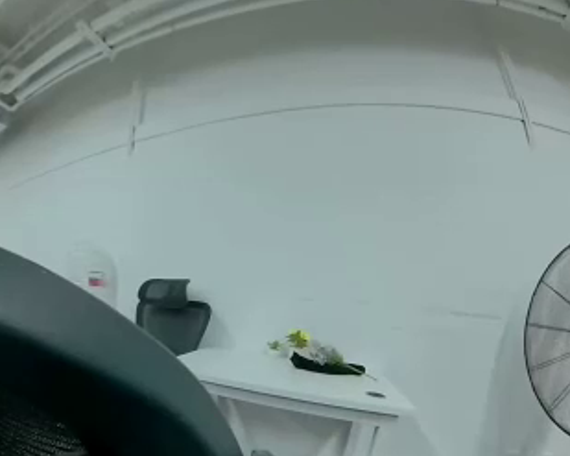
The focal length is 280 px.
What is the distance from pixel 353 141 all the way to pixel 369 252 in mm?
663

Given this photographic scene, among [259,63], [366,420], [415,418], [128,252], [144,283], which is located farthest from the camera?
[259,63]

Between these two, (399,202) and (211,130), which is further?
(211,130)

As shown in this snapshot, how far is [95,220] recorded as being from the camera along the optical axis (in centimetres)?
191.2

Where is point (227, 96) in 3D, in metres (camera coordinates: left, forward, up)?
(0.354, 2.029, 0.955)

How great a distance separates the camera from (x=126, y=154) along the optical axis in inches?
80.32

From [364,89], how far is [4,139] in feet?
13.496

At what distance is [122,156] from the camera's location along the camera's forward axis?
6.694 feet

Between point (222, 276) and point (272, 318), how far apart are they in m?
0.393

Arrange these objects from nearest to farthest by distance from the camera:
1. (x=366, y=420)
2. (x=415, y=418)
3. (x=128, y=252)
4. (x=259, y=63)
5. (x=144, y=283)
(x=366, y=420)
(x=415, y=418)
(x=144, y=283)
(x=128, y=252)
(x=259, y=63)

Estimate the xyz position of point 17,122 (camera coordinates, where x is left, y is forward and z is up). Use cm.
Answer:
(319.4, 258.6, 168.0)

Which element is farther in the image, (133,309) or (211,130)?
(211,130)

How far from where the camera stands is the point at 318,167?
1.773 metres

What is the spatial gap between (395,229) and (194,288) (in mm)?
1202

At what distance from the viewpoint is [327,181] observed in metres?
1.739

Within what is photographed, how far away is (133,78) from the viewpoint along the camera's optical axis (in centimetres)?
228.8

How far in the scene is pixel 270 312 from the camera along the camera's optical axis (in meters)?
1.550

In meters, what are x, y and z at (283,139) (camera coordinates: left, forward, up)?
(-0.004, 1.859, 0.554)

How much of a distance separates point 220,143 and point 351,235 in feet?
3.368

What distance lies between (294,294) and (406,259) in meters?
0.629

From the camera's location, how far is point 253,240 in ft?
5.532

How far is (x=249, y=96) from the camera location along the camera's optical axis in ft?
6.558

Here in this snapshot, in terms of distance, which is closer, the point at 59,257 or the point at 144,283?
the point at 144,283
